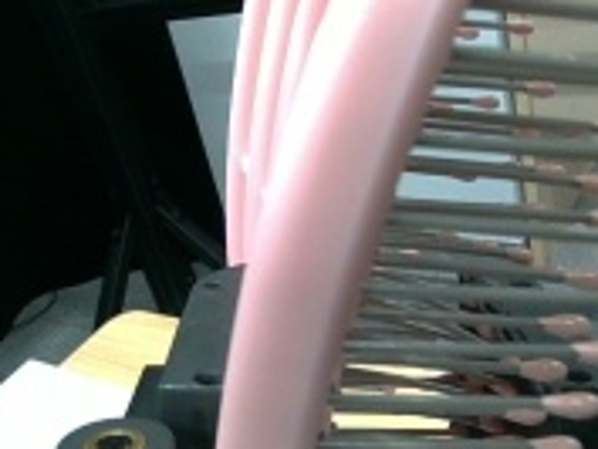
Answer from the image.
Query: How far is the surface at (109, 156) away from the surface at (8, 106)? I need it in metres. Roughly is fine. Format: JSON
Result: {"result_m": 0.22}
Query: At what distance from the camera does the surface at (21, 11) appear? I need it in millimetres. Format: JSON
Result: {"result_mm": 1446}
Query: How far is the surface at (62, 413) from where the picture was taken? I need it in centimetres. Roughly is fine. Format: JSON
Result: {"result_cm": 50}
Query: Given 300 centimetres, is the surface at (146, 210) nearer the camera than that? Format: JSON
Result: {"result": true}
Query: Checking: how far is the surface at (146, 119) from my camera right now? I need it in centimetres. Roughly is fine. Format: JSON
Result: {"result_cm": 149}
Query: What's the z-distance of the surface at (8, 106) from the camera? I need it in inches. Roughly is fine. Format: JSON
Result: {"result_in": 58}
